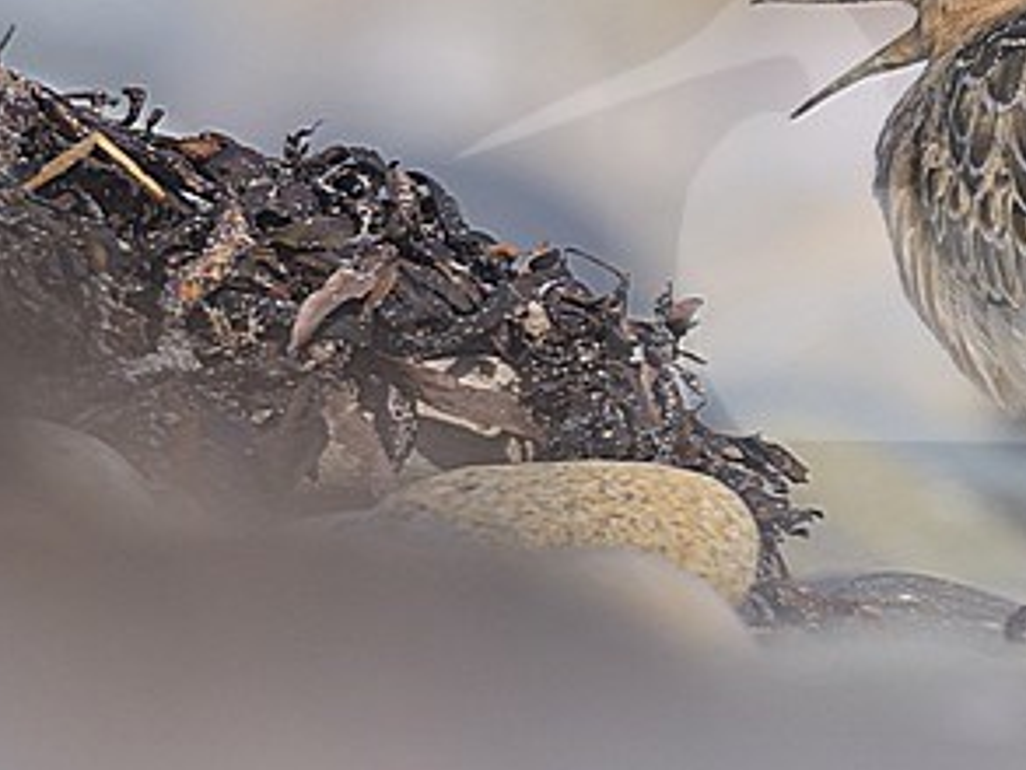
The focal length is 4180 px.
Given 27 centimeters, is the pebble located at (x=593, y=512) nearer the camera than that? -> No.
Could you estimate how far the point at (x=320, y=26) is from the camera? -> 77.1 centimeters.
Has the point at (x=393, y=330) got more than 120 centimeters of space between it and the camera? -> No.
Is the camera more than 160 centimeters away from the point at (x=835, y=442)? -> No.
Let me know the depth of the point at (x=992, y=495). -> 75.3 centimeters.
